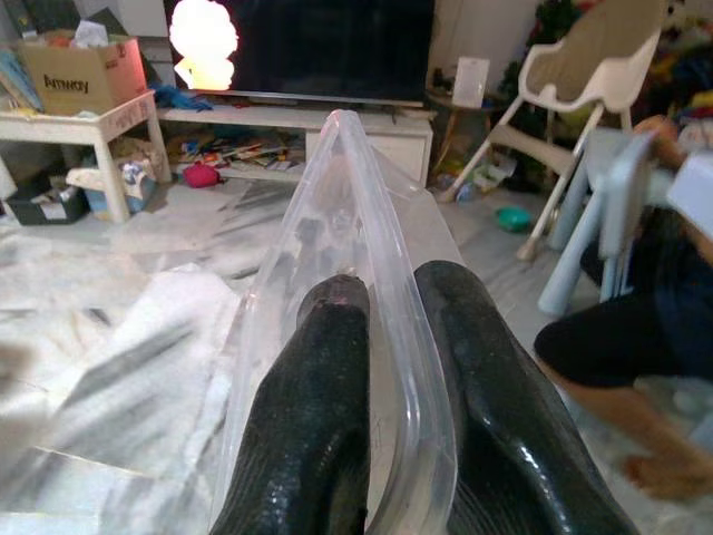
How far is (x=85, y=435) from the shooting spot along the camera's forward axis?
0.968 metres

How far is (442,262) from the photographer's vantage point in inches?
3.44

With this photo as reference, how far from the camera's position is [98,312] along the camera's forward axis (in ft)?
4.257

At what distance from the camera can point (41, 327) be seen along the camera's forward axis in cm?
124.2

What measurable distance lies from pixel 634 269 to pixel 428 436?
1.010 m

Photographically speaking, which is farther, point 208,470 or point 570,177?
point 570,177

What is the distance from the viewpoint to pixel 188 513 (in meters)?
0.849

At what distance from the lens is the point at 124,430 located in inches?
38.65

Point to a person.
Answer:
(625,333)

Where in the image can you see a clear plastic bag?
(357, 201)

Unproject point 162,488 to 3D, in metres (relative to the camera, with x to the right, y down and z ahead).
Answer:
(-0.379, 0.439, 0.883)

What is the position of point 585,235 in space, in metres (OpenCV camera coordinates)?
(0.614, -0.074, 1.216)

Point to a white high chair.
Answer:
(580, 100)

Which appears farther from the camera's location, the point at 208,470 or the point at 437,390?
the point at 208,470

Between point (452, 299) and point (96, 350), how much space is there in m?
1.314

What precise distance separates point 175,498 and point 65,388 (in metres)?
0.425

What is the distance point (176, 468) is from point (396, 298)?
99.8cm

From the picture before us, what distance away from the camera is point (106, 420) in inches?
39.42

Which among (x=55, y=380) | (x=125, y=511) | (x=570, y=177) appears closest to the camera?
(x=125, y=511)

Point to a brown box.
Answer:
(71, 69)

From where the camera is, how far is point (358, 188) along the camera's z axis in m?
0.117
